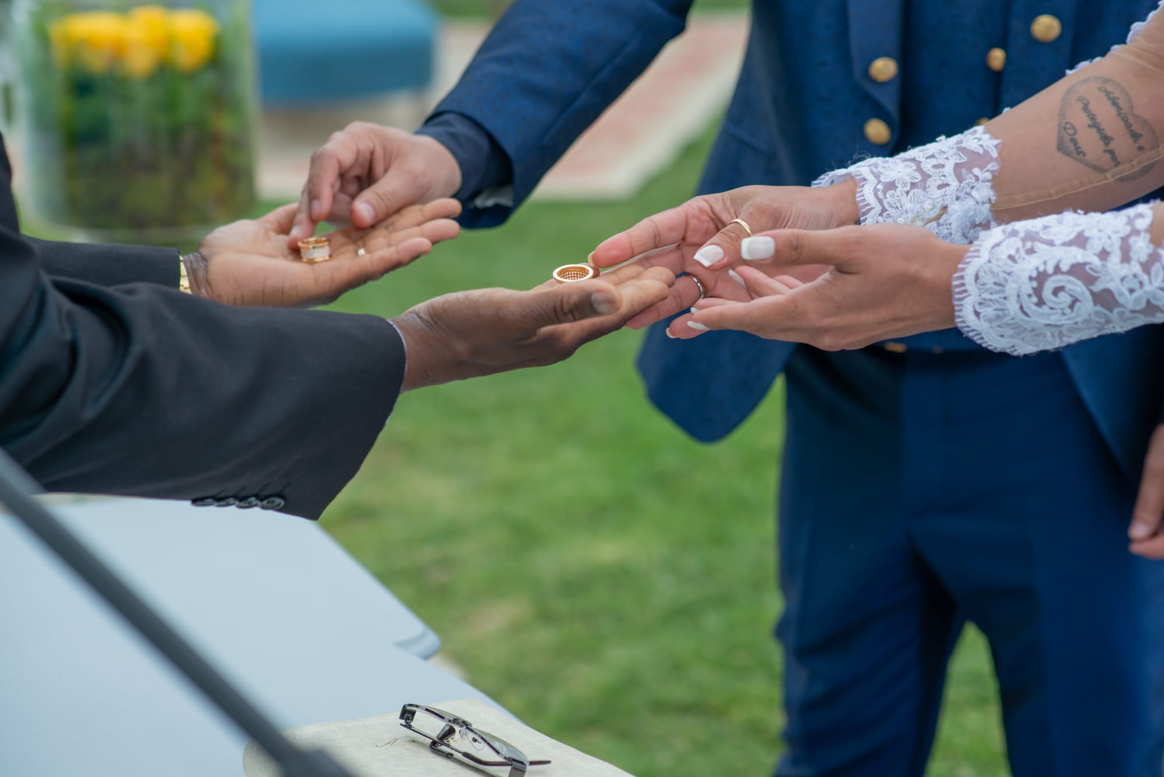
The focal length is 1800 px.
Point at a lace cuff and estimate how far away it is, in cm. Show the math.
Position in the image: (929, 185)
Edge pixels: (812, 185), (992, 180)
Size in the image = √((992 - 812)² + (185 - 180)²) = 180 px
True size ≈ 11.5 cm
Distance = focal length · true size / size in the image = 1800 · 11.5 / 180 = 115.0 cm
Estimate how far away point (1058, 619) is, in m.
1.237
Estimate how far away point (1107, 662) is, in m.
1.231
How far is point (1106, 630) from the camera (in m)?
1.232
